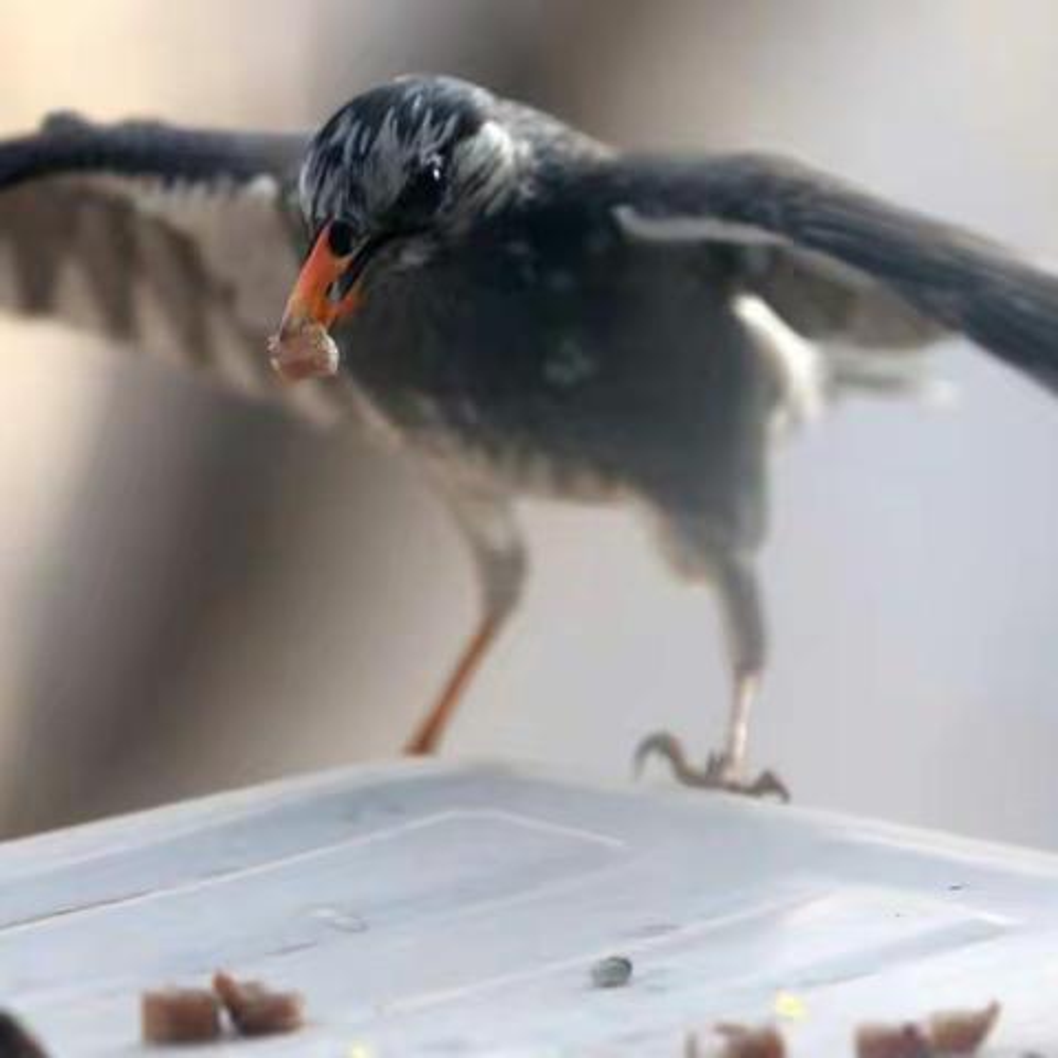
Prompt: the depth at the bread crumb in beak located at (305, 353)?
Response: That's 72.9 centimetres.

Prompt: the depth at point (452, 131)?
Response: That's 80.1 centimetres.

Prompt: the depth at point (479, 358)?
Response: That's 88.3 centimetres.

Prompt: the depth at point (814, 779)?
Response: That's 106.0 centimetres.

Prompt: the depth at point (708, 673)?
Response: That's 104.6 centimetres.

